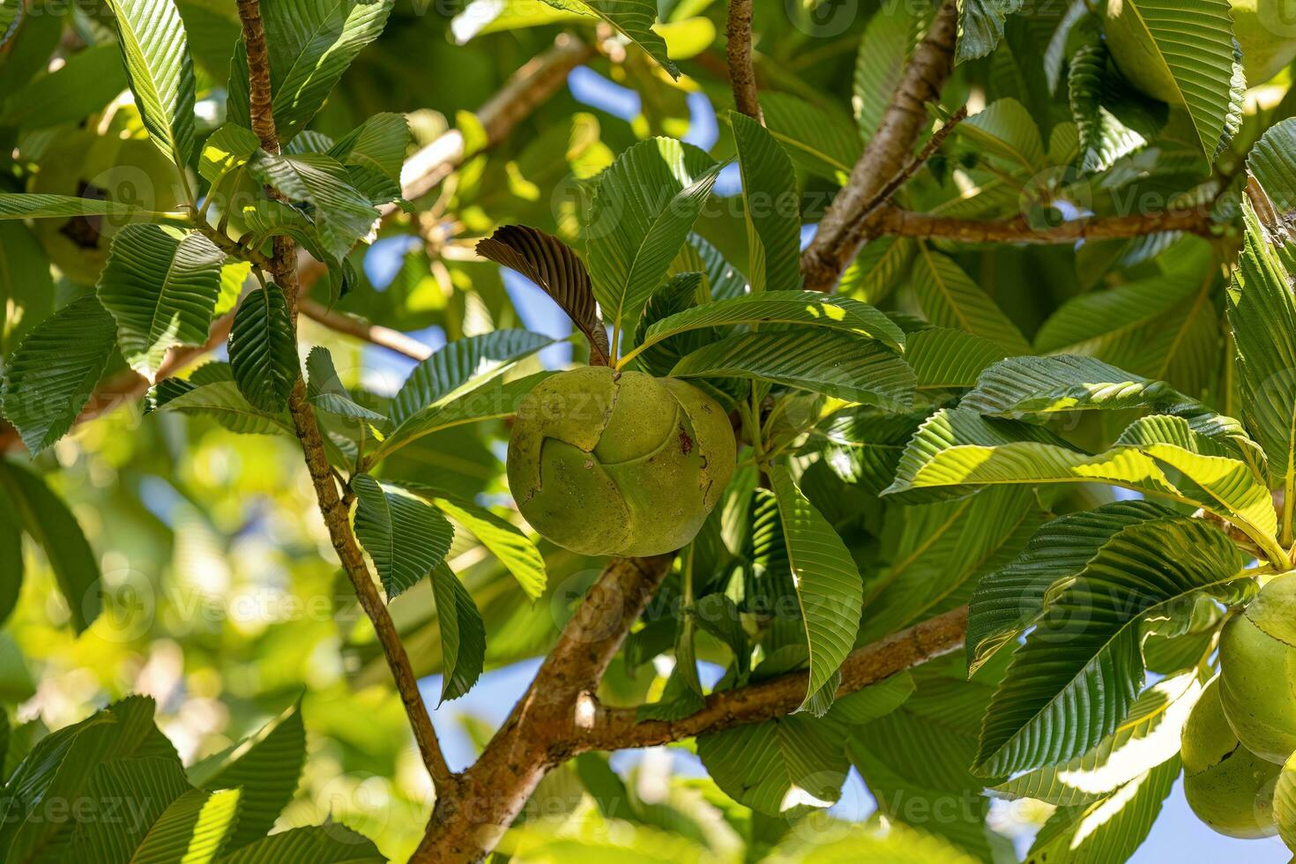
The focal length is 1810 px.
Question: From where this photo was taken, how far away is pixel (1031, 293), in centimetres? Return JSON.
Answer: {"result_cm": 128.4}

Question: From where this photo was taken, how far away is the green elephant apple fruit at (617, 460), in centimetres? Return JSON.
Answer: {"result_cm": 77.2}

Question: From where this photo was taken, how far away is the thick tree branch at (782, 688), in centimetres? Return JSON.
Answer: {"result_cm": 89.0}

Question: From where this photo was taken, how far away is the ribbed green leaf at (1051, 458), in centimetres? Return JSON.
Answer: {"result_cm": 68.8}

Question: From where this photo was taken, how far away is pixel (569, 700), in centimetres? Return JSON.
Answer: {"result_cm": 90.4}

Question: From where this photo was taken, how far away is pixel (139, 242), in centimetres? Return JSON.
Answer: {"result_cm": 75.6}

